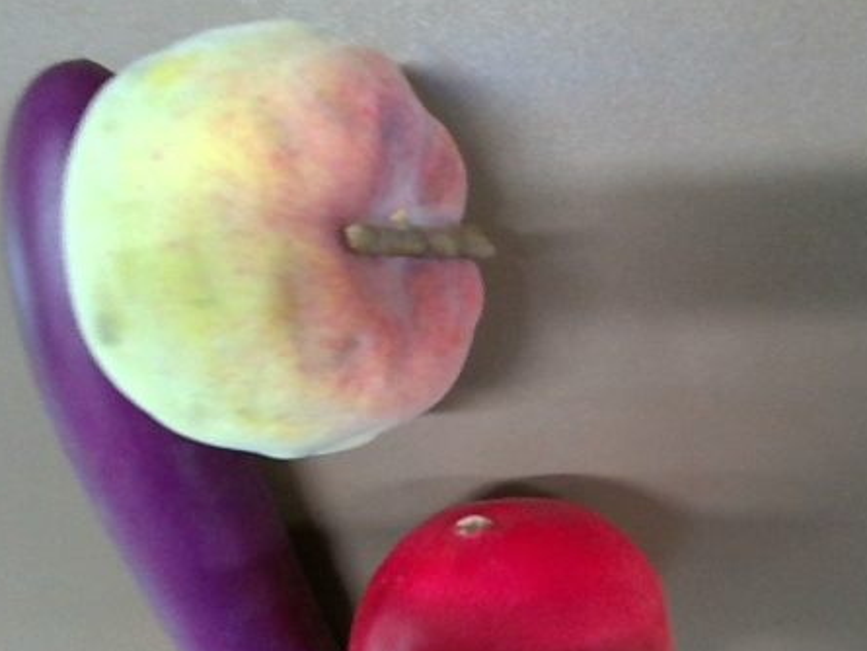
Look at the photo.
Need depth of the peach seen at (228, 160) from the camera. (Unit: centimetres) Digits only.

11.4

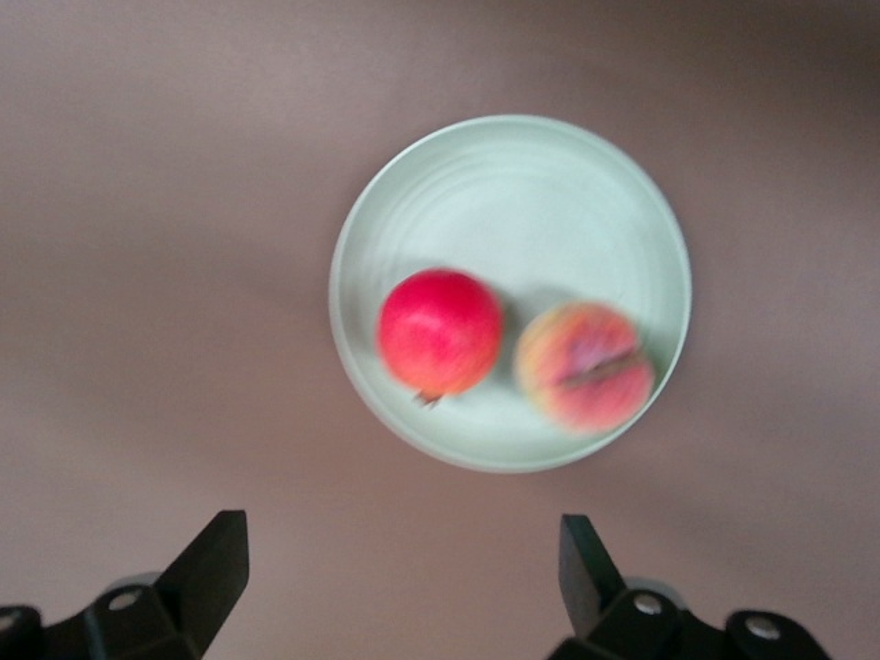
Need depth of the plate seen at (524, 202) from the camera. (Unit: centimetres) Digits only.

33.9

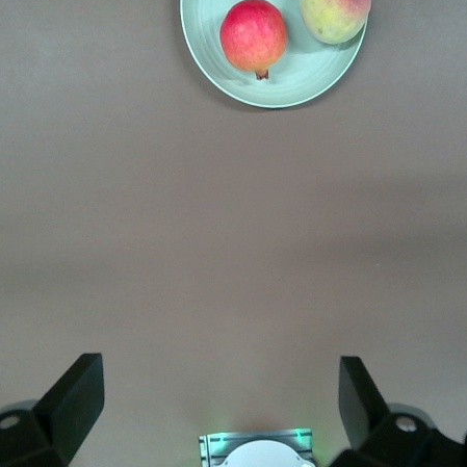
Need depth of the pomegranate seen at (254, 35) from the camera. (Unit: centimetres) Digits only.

44.0

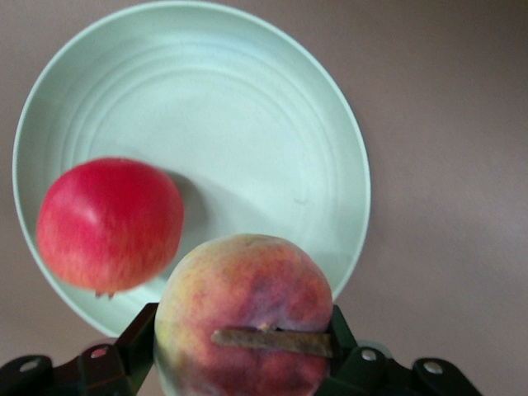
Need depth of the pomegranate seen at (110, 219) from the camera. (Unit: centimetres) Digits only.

15.6

